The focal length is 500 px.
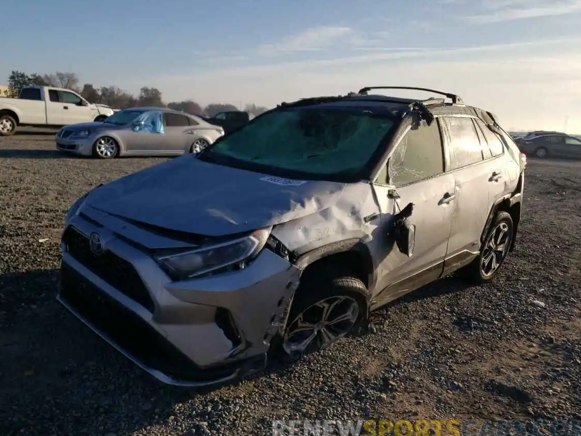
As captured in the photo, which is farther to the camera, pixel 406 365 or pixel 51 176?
pixel 51 176

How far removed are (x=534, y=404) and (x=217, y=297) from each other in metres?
2.12

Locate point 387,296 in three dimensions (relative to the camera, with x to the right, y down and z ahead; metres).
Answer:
(0.72, 0.58, 3.72)

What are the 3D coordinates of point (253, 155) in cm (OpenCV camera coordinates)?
(-30, -50, 403)

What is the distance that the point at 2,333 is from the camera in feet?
11.0

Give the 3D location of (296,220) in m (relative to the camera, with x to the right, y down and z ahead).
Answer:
(0.03, 0.01, 2.93)

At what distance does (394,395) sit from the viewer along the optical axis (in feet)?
10.3

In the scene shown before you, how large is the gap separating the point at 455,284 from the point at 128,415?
11.6 ft

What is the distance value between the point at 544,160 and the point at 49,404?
2752 centimetres

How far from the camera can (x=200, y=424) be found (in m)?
2.71

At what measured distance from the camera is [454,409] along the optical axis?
305cm

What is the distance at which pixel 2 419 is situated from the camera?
2.57m

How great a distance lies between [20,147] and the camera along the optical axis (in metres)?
14.1

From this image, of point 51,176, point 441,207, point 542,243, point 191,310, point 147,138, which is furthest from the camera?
point 147,138

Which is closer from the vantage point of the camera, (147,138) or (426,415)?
(426,415)

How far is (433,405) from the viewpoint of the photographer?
3.07 metres

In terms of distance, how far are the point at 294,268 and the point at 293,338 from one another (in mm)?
594

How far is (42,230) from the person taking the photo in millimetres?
5650

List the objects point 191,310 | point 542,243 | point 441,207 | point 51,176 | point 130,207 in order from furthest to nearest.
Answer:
point 51,176 > point 542,243 > point 441,207 > point 130,207 > point 191,310

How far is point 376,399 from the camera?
3.07m

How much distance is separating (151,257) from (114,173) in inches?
333

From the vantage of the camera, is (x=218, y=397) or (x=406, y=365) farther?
(x=406, y=365)

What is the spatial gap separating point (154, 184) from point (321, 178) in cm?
116
